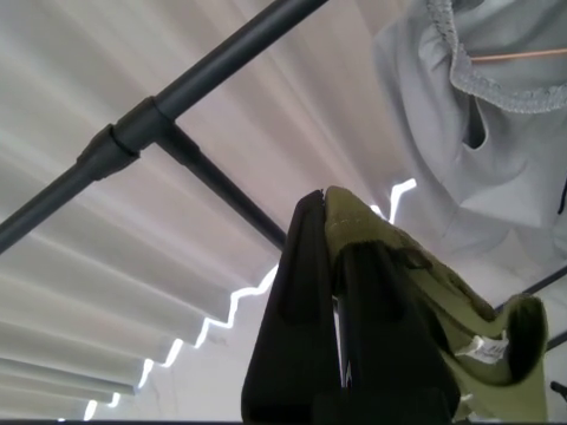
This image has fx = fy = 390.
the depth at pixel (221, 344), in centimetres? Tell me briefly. The z-distance from the camera to pixel (221, 344) is 148.4 cm.
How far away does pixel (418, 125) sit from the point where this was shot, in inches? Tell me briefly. From the lens, pixel (418, 125) is about 19.3 in away.
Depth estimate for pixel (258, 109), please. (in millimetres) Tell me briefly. The range from the camera to pixel (258, 109) is 972 mm.
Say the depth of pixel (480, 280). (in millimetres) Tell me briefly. Pixel (480, 280) sits 1133 mm from the camera.
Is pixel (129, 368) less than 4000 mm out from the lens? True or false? true
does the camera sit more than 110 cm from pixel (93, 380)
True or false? true
